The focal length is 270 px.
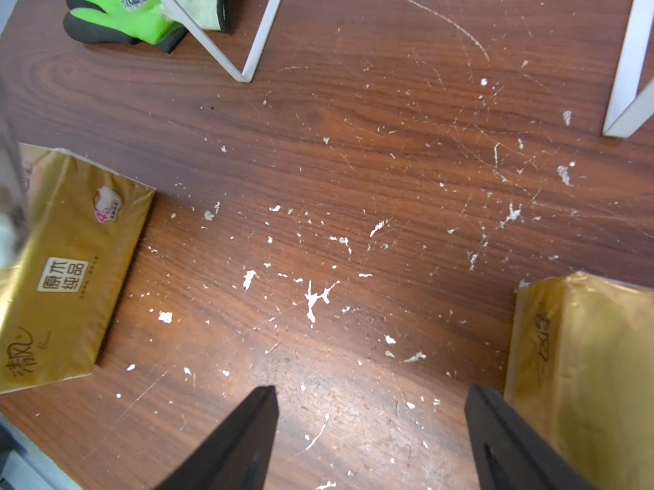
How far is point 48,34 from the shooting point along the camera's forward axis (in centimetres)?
43.5

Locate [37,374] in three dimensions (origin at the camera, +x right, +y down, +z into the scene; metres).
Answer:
(-0.212, 0.089, 0.231)

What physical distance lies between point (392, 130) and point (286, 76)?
11.9 cm

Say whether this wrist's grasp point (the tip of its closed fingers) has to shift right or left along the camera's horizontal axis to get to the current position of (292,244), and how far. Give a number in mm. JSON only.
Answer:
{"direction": "left", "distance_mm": 42}

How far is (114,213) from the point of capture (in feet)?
0.832

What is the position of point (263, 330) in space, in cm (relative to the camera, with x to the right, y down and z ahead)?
(-4.7, 6.1, 21.7)

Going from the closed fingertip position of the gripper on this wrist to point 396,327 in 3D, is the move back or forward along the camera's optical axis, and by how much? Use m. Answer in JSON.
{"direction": "forward", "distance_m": 0.087}

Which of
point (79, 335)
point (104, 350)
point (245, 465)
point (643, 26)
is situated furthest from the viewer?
point (104, 350)

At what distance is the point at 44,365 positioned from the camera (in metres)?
0.233

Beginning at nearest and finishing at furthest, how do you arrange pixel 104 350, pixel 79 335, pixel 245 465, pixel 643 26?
pixel 245 465
pixel 643 26
pixel 79 335
pixel 104 350

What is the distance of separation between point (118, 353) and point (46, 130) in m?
0.296

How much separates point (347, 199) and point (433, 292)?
0.091 m

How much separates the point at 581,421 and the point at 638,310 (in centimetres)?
4.0

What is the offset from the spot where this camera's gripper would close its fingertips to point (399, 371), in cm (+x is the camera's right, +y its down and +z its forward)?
(3.1, 2.6, 8.1)

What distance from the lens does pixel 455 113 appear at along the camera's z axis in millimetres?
192

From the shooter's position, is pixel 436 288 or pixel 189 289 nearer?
pixel 436 288

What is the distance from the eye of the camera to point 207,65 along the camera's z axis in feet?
0.992

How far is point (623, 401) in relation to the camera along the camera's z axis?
0.253 ft

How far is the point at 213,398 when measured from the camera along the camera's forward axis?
22.3cm

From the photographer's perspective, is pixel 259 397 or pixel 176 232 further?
pixel 176 232

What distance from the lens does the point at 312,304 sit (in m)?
0.206

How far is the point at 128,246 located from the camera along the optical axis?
10.58 inches

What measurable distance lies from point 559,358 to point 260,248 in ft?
0.658

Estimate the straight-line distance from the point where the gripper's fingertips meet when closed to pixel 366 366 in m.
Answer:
0.094

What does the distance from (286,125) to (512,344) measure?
0.230 meters

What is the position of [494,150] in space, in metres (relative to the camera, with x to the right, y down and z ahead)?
(0.116, -0.061, 0.176)

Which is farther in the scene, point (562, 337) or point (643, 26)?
point (643, 26)
